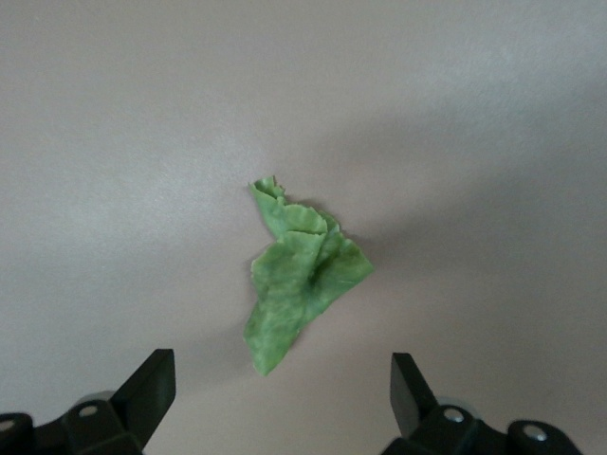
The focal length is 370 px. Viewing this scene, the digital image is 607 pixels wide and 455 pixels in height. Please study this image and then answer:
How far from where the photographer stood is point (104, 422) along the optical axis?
0.100 m

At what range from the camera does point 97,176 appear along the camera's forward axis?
0.256 meters

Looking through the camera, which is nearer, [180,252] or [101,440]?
[101,440]

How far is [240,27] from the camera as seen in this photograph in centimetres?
23.8

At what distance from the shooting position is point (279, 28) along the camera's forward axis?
23.8 cm

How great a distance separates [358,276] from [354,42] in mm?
153

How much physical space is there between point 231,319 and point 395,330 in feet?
0.399

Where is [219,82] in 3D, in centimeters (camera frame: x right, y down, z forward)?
(-5.8, -9.9, 24.4)

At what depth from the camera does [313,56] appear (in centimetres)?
24.1

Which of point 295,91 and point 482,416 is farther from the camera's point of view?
point 482,416

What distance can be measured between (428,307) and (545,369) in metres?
0.104

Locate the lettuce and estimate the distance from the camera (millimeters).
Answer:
(301, 274), 245 millimeters

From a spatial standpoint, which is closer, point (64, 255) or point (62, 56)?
point (62, 56)

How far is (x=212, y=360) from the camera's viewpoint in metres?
0.279

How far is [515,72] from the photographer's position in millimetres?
240

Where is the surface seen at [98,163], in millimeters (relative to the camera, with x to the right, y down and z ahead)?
(-145, -48, 255)

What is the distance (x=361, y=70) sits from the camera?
9.51 inches

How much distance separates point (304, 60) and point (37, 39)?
6.98 inches
